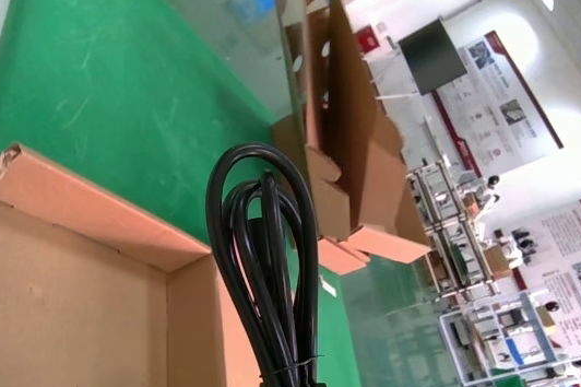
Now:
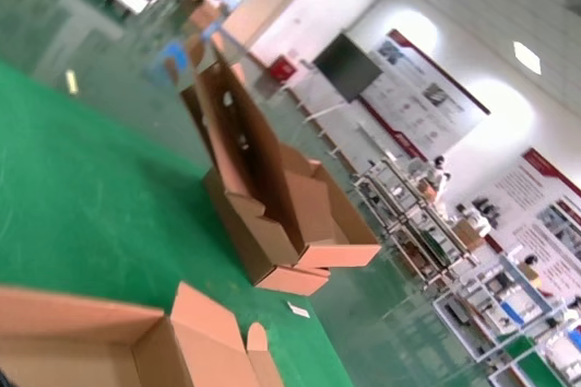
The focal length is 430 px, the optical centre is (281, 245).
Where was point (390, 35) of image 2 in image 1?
[487, 36]
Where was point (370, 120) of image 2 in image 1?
[437, 119]
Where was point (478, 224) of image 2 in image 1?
[511, 255]
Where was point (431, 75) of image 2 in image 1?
[515, 91]
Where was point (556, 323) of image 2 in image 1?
[555, 374]
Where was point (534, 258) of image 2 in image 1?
[555, 306]
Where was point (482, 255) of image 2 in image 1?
[504, 286]
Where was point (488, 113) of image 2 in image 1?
[561, 147]
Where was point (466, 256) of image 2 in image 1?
[488, 282]
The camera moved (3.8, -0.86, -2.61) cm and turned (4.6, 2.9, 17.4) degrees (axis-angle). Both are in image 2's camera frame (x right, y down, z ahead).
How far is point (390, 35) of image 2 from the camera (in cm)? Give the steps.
Same point in image 1: (487, 36)
Lens distortion: small
Corrected for the turn = (487, 36) rotated by (-4.6, -2.9, -17.4) degrees = (392, 35)
Disparity in x = 392 − 390 = 2 px, too small to triangulate
Depth by eye ≈ 686.6 cm
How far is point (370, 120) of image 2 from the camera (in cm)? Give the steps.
Same point in image 1: (437, 119)
Lens distortion: small
Corrected for the turn = (437, 119) rotated by (-4.6, -2.9, -17.4) degrees = (372, 121)
Disparity in x = 372 − 370 = 2 px, too small to triangulate
Depth by eye ≈ 659.6 cm
